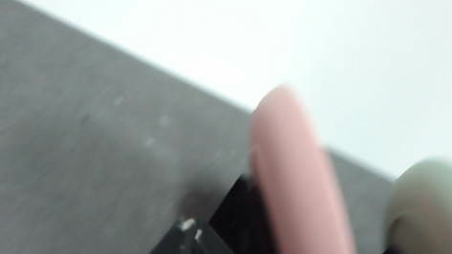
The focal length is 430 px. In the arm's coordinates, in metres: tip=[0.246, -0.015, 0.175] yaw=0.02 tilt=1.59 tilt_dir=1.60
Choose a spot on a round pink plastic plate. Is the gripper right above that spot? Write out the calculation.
Round pink plastic plate: at (308, 225)
Where the gripper would land: below the image
Gap right in the image ≈ 0.078 m
Gap up in the image ≈ 0.090 m
Image right, in the arm's axes = (cos(yaw), sin(yaw)) = (cos(0.02), sin(0.02)) = (1.000, 0.020)
Image up, in the arm's axes = (-sin(yaw), cos(yaw)) = (-0.020, 1.000)
Move = gap right × image right + gap up × image up = 0.078 × (1.000, 0.020) + 0.090 × (-0.020, 1.000) = (0.076, 0.092) m
Goal = tip + move = (0.246, -0.015) + (0.076, 0.092) = (0.322, 0.077) m
Distance to move = √(0.076² + 0.092²) = 0.119 m
Lined up (within 0.02 m)? 0.119 ≥ 0.02, so no
